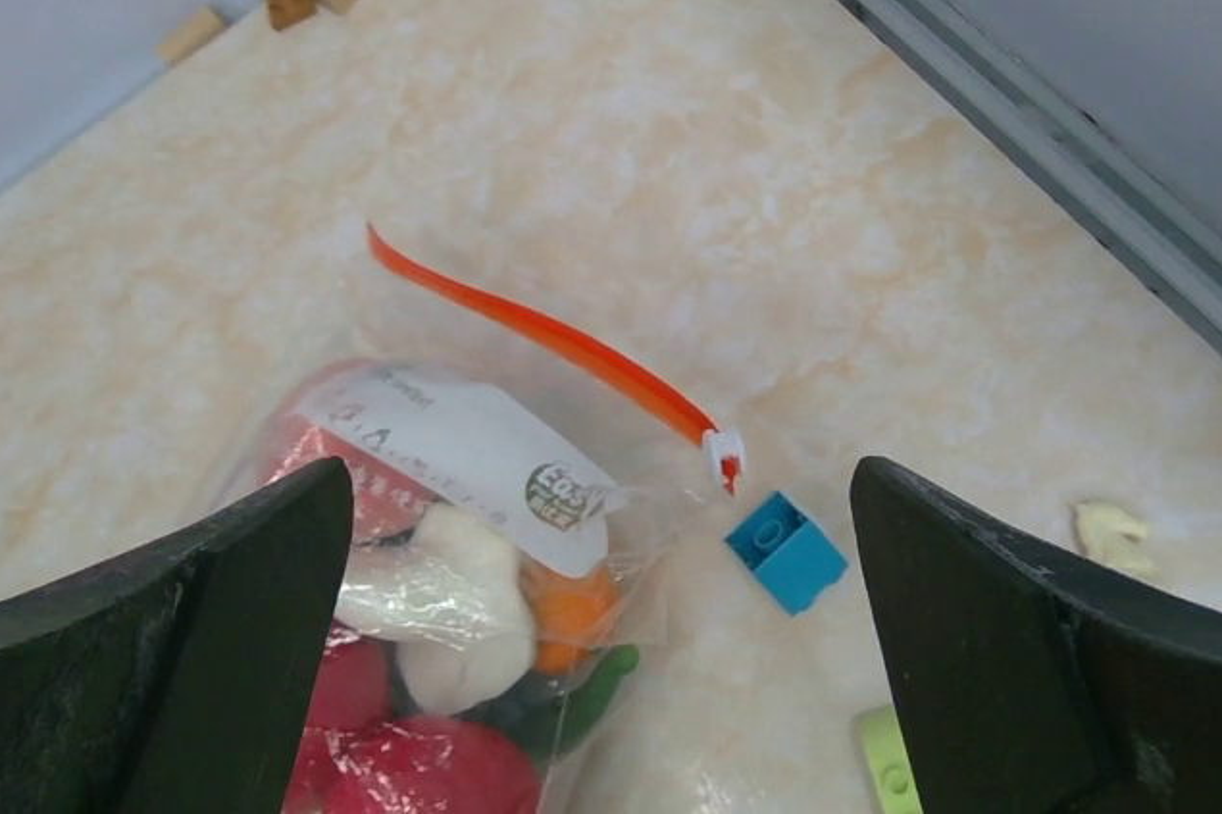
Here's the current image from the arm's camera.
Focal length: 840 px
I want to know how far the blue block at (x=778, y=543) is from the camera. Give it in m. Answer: 0.333 m
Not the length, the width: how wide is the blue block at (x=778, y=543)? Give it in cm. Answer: 4.3 cm
